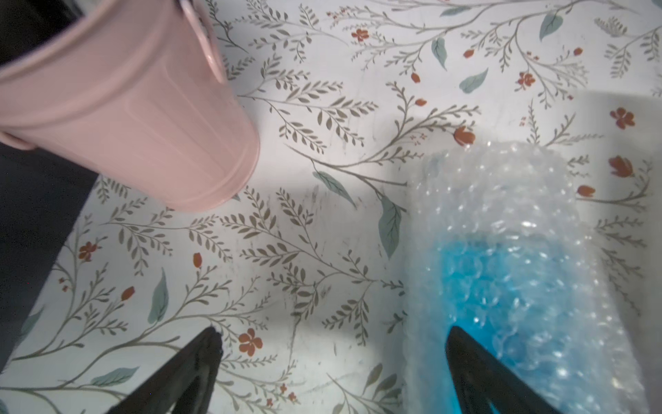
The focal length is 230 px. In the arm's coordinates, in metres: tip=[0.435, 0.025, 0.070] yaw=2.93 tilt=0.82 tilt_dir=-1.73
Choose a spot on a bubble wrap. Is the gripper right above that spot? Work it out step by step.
Bubble wrap: pixel (502, 266)
Going straight down, the gripper lands at: (336, 324)
Offset right in the image ≈ 0.071 m
Offset up in the image ≈ 0.026 m
Image right, in the arm's axes = (cos(yaw), sin(yaw)) = (cos(2.93), sin(2.93)) = (-0.978, 0.210)
Image up, in the arm's axes = (-sin(yaw), cos(yaw)) = (-0.210, -0.978)
Move = offset right × image right + offset up × image up = 0.071 × (-0.978, 0.210) + 0.026 × (-0.210, -0.978) = (-0.075, -0.011) m
New position = tip + move = (0.435, 0.025) + (-0.075, -0.011) = (0.360, 0.014) m
Length of the move = √((-0.075)² + (-0.011)²) = 0.076 m
Lined up (within 0.02 m)? 0.076 ≥ 0.02, so no
